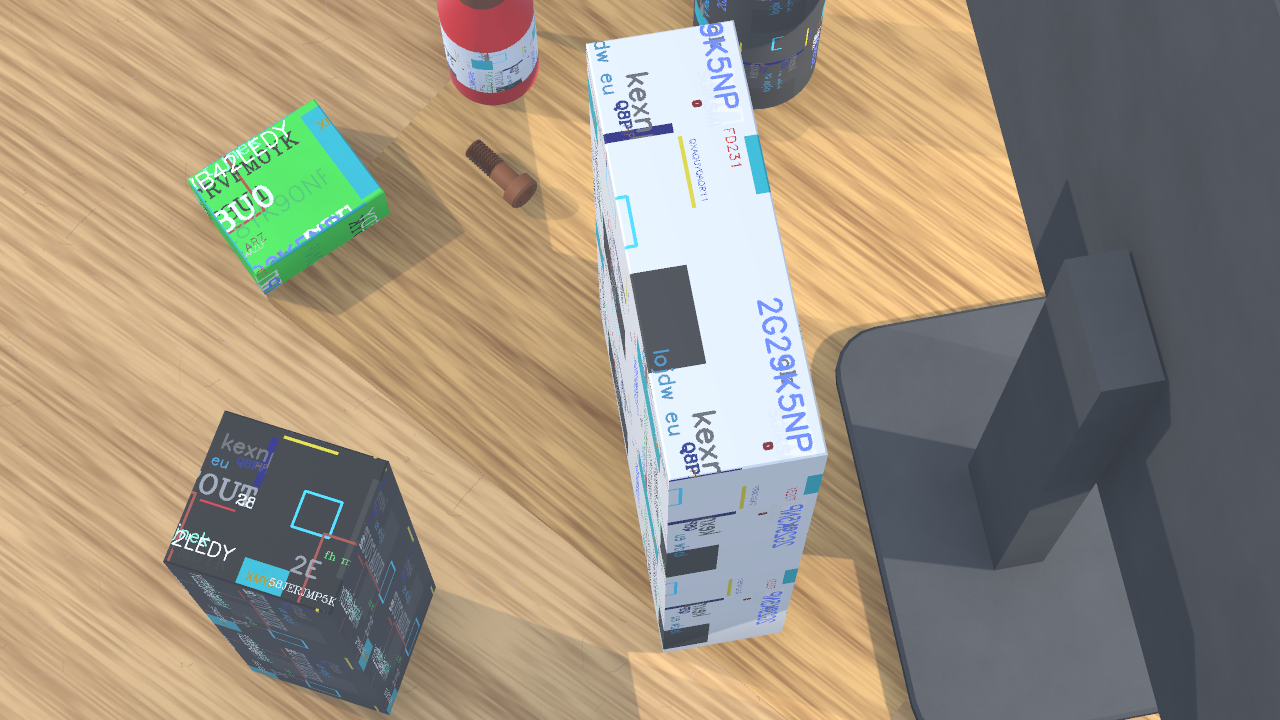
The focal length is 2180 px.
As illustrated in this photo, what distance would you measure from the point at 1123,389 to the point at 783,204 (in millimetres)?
359

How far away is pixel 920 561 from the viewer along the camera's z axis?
3.538ft

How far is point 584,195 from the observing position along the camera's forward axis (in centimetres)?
115.7

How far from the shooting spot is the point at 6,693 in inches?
42.03

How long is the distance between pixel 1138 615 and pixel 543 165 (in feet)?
1.355

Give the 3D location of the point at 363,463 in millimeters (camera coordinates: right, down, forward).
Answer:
(-112, 42, 885)

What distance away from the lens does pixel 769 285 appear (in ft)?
2.701

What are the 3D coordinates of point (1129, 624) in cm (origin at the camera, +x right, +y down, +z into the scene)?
(24.0, 13.0, 106.7)

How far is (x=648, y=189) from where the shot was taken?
2.746 ft

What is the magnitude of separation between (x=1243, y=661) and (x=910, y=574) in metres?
0.294

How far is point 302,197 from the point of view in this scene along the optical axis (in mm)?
1125

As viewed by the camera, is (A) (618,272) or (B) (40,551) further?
(B) (40,551)

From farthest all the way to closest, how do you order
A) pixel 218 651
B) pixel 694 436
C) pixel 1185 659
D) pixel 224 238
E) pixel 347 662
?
pixel 224 238
pixel 218 651
pixel 347 662
pixel 1185 659
pixel 694 436

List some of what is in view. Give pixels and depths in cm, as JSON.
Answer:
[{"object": "box", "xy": [701, 334], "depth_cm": 81.7}]

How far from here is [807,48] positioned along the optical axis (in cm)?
112.6

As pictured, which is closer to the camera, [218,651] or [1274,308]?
[1274,308]

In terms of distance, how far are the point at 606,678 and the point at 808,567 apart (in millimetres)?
115

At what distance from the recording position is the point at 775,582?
0.975 meters
